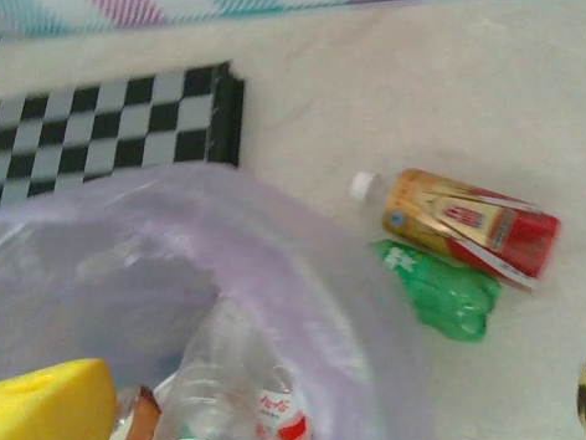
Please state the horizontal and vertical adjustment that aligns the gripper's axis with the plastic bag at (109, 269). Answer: Shift 0.14 m left and 0.09 m down.
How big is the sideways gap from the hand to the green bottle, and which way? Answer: 0.09 m right, roughly.
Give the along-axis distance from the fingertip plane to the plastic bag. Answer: Roughly 0.17 m.
